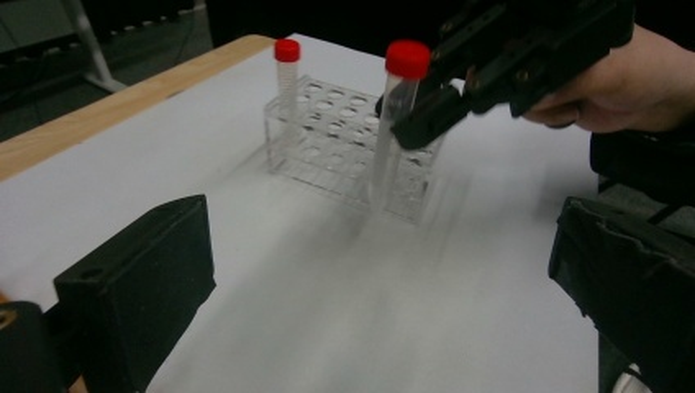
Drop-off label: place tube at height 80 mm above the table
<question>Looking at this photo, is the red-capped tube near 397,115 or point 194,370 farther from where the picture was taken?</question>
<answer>point 194,370</answer>
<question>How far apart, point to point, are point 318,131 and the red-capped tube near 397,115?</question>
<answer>12.4cm</answer>
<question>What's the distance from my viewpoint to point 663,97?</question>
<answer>21.5cm</answer>
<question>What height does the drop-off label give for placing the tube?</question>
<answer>80 mm</answer>
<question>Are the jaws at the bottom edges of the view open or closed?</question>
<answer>Wide open</answer>
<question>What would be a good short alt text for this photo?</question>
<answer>Black grippers working around a clear rack and red-capped tubes on a white table.</answer>
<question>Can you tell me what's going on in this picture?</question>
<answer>A hand-operated black gripper is holding a clear tube with a red cap beside a transparent rack on a white tabletop, seen from between the jaws of another gripper.</answer>
